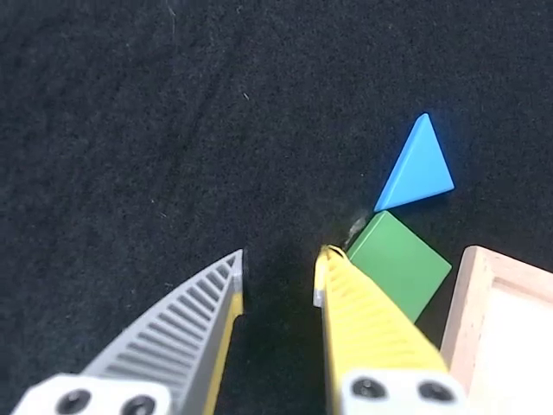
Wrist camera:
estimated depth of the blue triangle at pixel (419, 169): 15.6cm
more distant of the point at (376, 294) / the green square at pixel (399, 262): the green square at pixel (399, 262)
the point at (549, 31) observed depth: 18.3cm
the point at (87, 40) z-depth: 15.5cm
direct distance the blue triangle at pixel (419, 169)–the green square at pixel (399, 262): 3.8cm
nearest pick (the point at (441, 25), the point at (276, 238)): the point at (276, 238)
